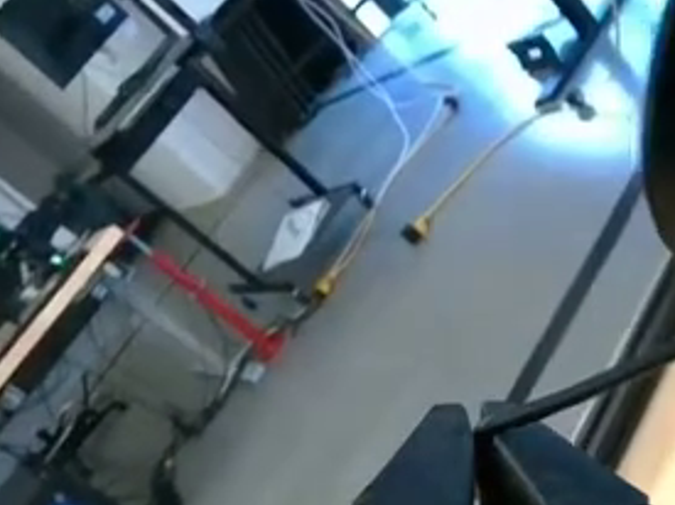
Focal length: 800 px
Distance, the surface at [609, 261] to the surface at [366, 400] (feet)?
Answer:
Around 2.8 ft.
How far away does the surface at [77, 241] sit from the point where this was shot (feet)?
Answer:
Around 10.4 ft.
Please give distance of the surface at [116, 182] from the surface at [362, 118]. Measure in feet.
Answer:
Around 5.3 ft.
